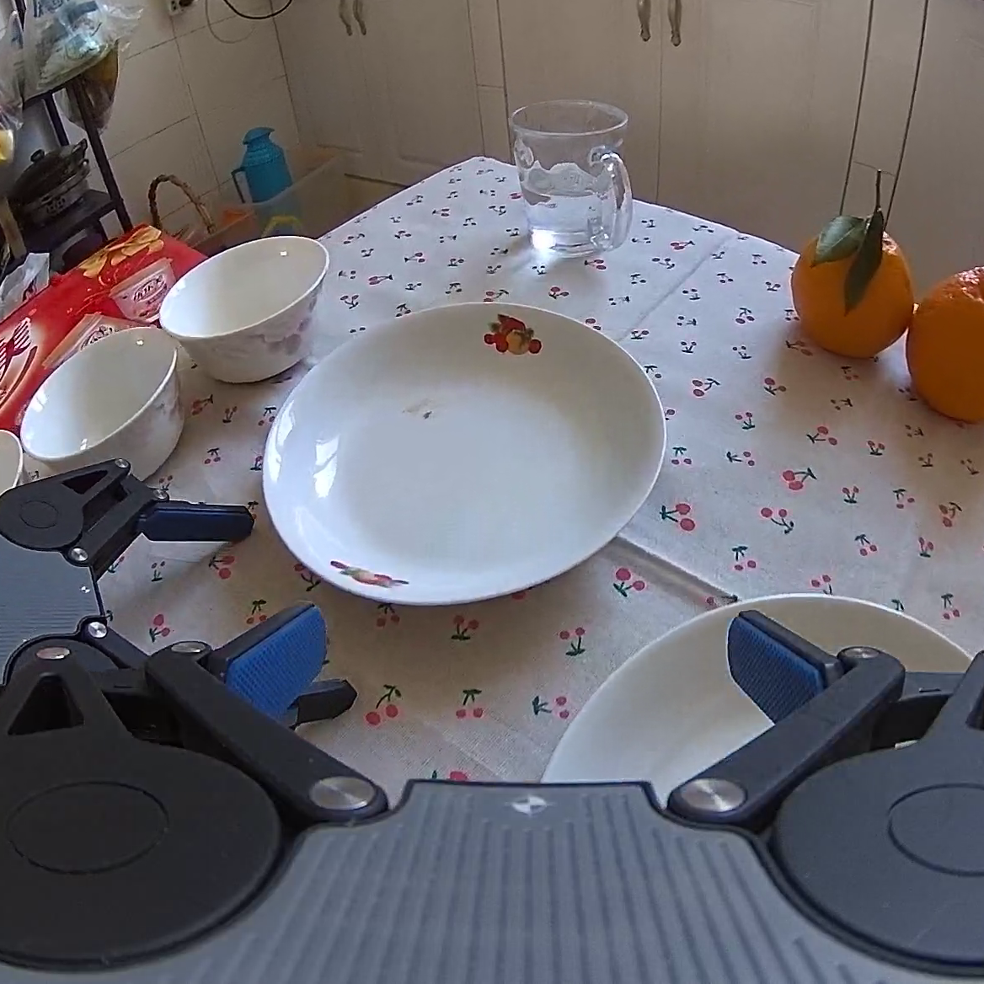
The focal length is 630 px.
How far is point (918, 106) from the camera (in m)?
0.723
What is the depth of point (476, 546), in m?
0.272
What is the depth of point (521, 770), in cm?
20.8
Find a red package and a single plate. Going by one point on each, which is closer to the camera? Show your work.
Red package: pixel (45, 328), depth ≈ 49.5 cm
Single plate: pixel (467, 454), depth ≈ 30.9 cm
Compare the depths: 30.9 < 49.5
Answer: single plate
